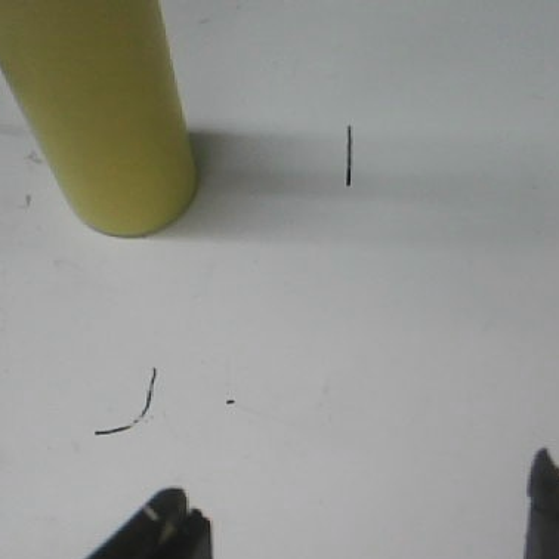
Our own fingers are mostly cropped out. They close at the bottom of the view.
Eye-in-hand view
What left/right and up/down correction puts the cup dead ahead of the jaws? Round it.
left 4 inches, up 3 inches
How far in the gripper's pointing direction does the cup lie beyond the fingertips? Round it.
7 inches
